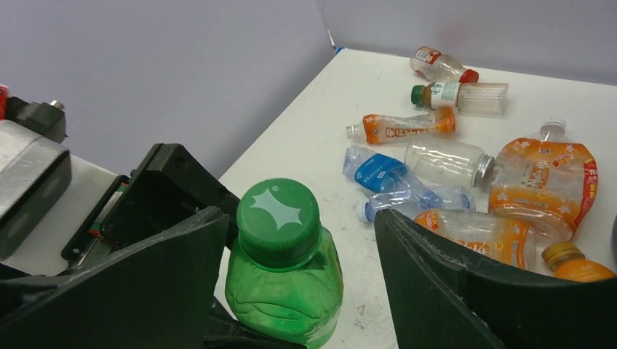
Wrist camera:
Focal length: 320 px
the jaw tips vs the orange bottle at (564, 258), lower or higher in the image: Higher.
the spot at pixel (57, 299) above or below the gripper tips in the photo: Below.
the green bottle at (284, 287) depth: 133 mm.
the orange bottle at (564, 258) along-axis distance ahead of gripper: 82 mm.
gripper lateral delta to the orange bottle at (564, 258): Right by 316 mm.
